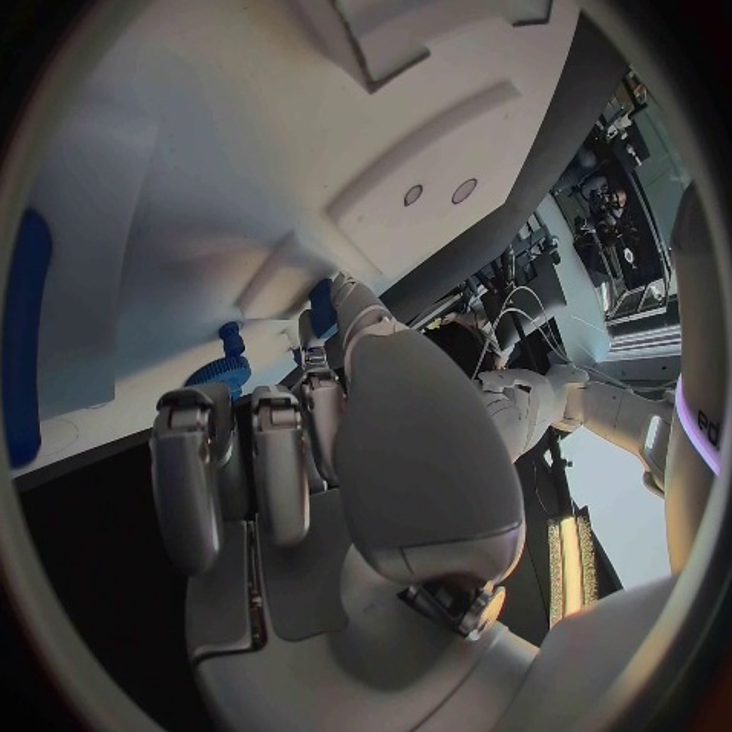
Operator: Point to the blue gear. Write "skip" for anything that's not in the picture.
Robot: <222, 374>
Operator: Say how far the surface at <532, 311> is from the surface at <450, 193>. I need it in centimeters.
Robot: 138.3 centimetres.
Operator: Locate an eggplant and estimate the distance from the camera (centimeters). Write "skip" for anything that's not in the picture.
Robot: skip
